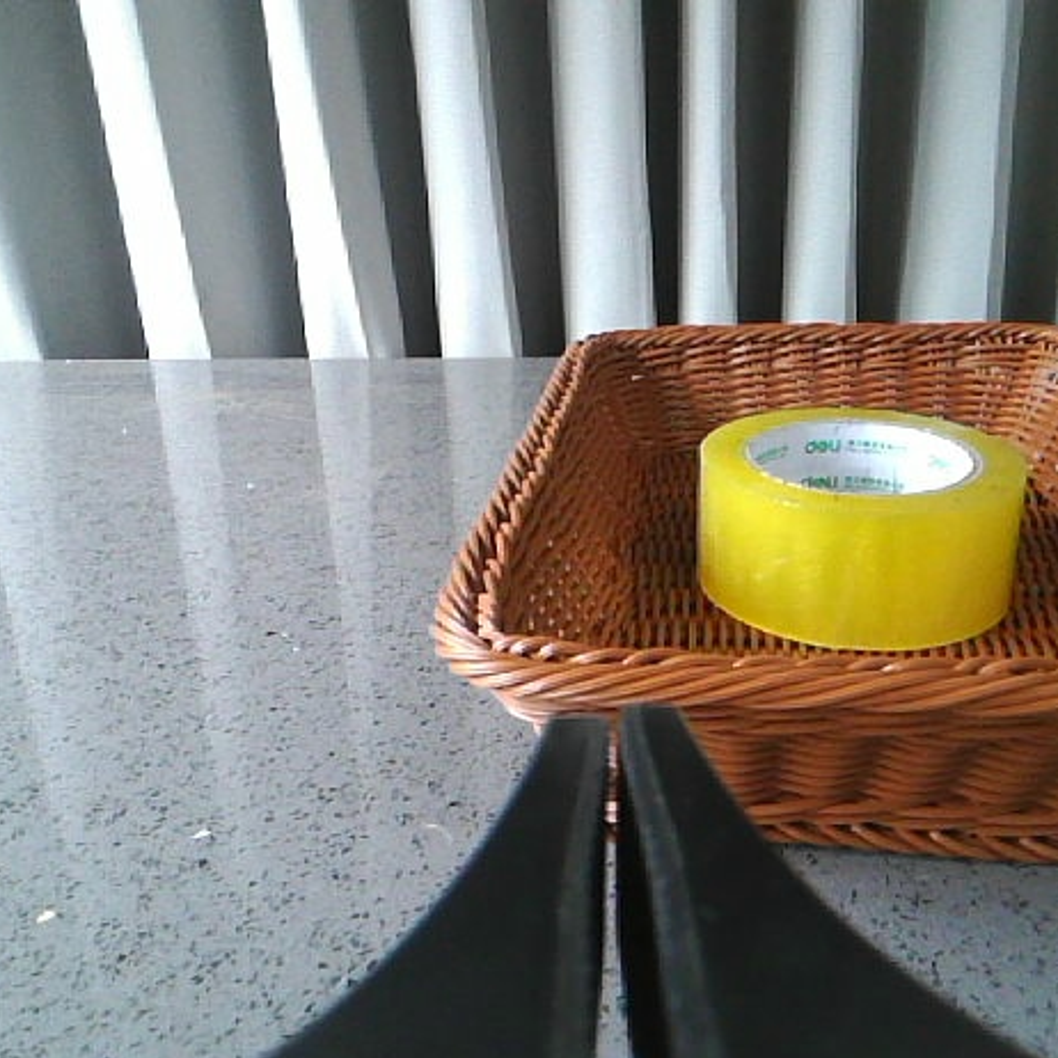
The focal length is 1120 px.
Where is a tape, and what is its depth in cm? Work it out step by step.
Pixel: (859, 527)
Edges: (699, 518), (1016, 539)
Size in the image = √((1016 - 699)² + (539 - 518)²) = 318 px
Real size ≈ 10.5 cm
Distance = focal length · real size / size in the image = 1120 · 10.5 / 318 = 37.0 cm
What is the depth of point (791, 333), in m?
0.54
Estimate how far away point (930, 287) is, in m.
0.76
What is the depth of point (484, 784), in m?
0.32
